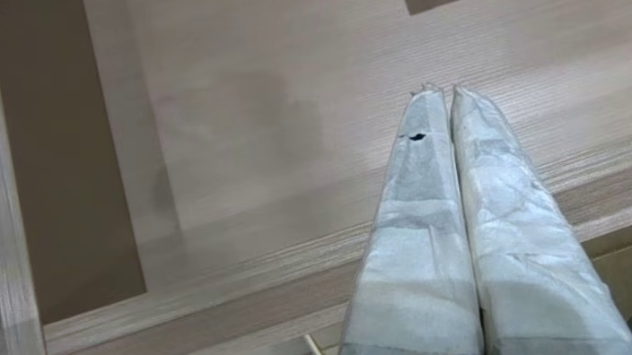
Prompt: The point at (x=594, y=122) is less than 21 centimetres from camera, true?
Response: no

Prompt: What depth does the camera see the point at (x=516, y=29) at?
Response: The distance from the camera to the point at (x=516, y=29) is 40.2 centimetres.

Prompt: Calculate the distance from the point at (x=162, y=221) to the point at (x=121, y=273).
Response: The straight-line distance between the point at (x=162, y=221) and the point at (x=121, y=273) is 4.4 centimetres.

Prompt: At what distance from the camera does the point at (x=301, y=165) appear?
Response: The point at (x=301, y=165) lies at roughly 41.1 centimetres from the camera.

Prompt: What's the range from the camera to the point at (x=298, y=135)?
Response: The depth of the point at (x=298, y=135) is 41.4 centimetres.

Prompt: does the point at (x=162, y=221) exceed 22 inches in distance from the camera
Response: no

